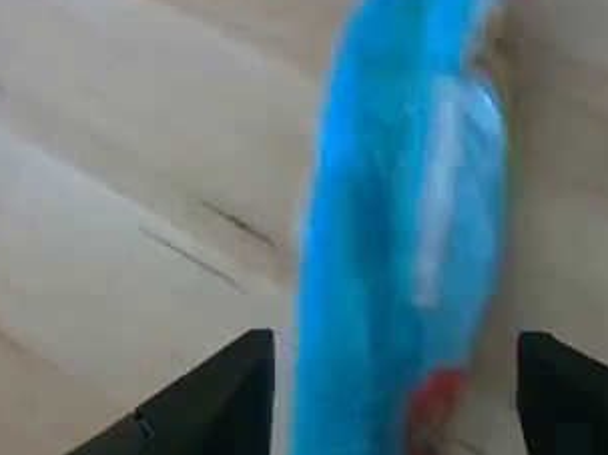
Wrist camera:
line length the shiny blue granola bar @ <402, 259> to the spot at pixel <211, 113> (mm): 64
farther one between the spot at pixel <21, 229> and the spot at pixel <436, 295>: spot at pixel <21, 229>
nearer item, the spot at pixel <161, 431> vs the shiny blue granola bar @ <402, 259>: spot at pixel <161, 431>
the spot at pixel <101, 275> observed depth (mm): 161
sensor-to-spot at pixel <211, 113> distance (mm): 155
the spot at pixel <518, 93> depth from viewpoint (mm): 139
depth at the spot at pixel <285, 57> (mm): 151
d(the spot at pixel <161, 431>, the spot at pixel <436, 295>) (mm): 63
